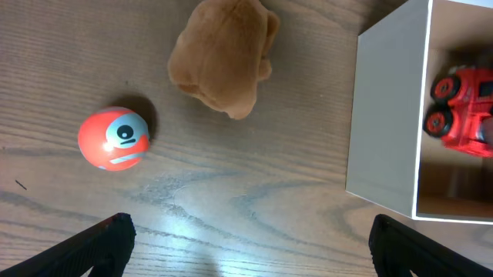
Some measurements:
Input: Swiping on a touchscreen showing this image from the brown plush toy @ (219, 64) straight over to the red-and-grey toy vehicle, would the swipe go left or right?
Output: right
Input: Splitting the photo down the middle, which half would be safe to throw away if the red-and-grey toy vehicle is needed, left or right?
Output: left
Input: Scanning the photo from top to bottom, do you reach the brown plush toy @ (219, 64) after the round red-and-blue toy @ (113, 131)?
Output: no
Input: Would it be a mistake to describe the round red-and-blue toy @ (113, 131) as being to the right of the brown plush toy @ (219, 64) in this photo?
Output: yes
